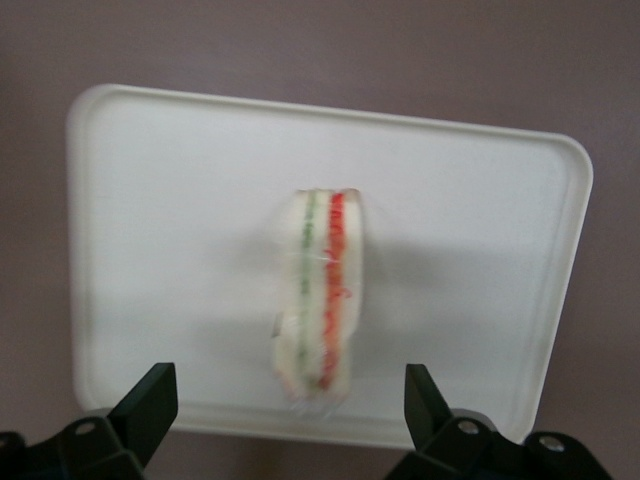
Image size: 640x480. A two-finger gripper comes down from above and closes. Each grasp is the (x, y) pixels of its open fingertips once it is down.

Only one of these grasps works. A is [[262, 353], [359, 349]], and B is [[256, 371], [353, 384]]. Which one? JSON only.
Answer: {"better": "A", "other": "off_balance"}

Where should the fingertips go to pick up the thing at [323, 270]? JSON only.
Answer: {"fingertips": [[268, 288], [372, 295]]}

